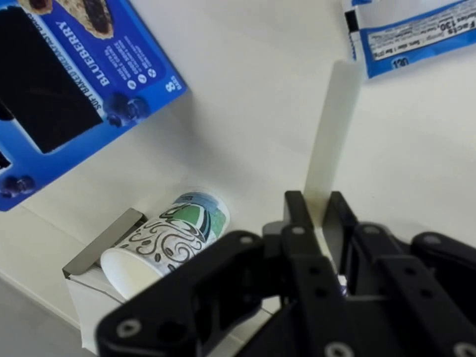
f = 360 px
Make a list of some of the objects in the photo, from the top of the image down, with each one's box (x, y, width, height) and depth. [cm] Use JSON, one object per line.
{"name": "white patterned paper cup", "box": [101, 192, 129, 107], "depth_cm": 34.8}
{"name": "white box", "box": [63, 209, 216, 148], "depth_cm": 39.4}

